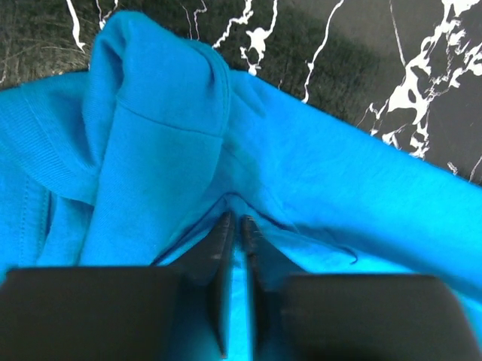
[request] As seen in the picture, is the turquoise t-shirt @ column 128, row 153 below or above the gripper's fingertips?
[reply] above
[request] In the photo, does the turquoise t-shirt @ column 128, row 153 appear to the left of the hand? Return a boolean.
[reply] true
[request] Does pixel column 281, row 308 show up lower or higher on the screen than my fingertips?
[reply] lower
